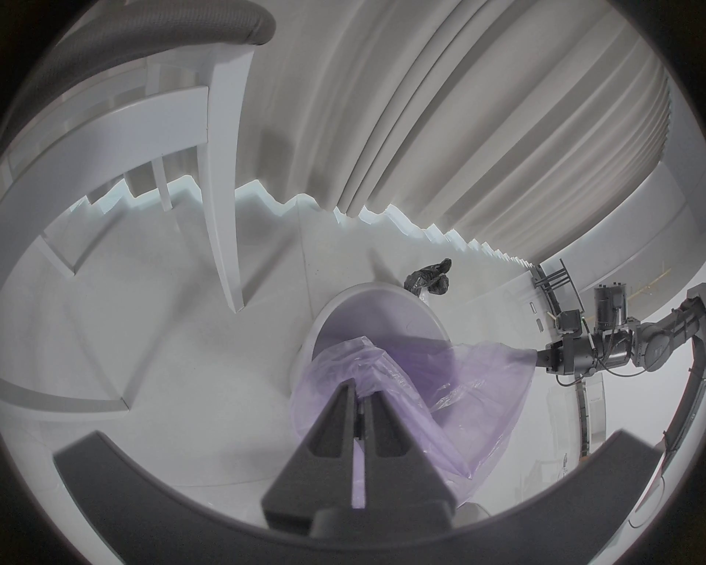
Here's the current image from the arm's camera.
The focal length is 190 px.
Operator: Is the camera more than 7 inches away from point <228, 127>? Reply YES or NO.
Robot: NO
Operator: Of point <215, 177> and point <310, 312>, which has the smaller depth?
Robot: Point <215, 177>
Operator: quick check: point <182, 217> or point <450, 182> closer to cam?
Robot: Point <182, 217>
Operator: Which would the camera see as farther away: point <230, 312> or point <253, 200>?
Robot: Point <253, 200>
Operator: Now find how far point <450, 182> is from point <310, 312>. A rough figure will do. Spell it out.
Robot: Twenty-six inches
